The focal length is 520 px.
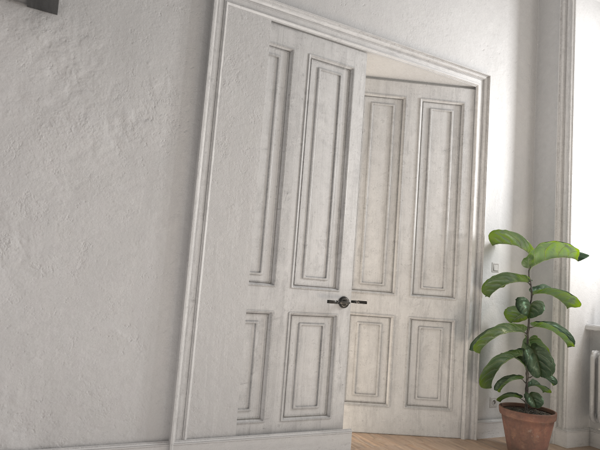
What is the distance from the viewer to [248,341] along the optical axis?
3293mm

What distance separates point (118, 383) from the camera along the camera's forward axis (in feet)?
9.47

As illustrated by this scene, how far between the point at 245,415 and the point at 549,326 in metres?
2.27

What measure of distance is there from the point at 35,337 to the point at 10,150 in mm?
985

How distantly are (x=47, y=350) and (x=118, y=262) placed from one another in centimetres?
57

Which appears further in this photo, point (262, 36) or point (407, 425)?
point (407, 425)

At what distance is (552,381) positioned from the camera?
368cm

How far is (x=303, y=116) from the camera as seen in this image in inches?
140

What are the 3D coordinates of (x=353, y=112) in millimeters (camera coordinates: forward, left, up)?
(3744, -386, 841)

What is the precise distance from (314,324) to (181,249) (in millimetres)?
1044

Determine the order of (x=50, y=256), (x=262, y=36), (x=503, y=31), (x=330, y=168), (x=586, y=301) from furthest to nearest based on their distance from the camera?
(x=503, y=31) > (x=586, y=301) > (x=330, y=168) > (x=262, y=36) > (x=50, y=256)

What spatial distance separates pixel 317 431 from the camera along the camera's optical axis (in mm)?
3415

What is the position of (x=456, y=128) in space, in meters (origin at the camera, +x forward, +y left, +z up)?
(4.28, -1.29, 0.83)

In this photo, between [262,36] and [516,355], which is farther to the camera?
[516,355]

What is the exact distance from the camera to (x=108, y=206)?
2919 millimetres

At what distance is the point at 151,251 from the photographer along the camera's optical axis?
3.01m

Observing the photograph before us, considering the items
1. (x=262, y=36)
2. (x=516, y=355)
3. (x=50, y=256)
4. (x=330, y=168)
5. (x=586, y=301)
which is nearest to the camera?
(x=50, y=256)

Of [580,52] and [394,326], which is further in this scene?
[580,52]

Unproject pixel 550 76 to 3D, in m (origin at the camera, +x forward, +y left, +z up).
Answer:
(4.52, -2.18, 1.33)

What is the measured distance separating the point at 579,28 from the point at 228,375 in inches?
157

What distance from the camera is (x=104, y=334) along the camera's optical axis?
2868 millimetres

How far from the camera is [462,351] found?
408cm

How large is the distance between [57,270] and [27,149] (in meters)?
0.66
